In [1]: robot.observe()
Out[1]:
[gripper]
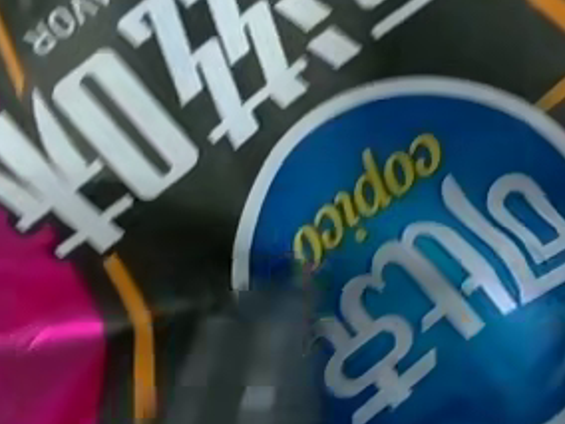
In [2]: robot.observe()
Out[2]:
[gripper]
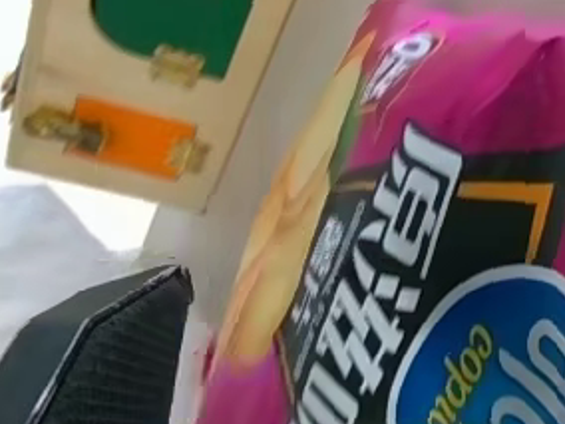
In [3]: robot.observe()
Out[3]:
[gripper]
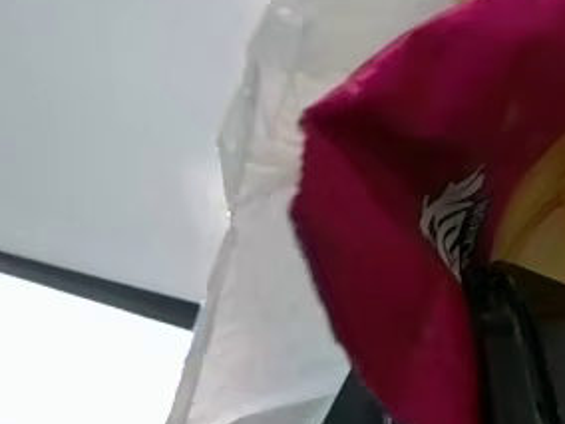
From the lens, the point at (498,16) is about 0.071 m away.
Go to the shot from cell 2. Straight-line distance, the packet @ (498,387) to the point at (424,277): 0.023 m.
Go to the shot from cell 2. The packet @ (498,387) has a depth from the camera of 0.092 m.
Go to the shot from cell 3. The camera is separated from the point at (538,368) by 0.068 m.
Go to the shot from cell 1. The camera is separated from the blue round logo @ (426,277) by 0.090 m.
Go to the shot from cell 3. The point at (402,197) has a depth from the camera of 0.065 m.
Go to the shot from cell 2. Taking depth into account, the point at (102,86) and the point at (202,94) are 0.054 m apart.
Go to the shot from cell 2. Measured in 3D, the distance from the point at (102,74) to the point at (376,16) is 0.308 m.
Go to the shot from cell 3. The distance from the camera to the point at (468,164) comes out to 0.071 m.
